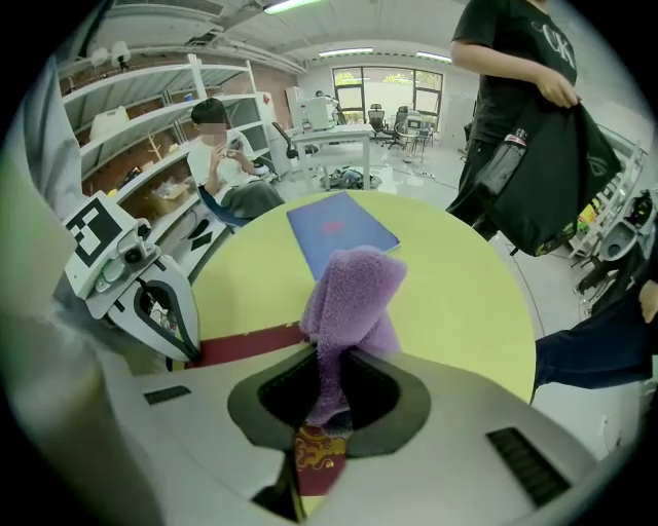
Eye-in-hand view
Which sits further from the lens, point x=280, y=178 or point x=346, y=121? point x=346, y=121
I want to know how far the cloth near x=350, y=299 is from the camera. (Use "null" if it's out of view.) around 0.10 m
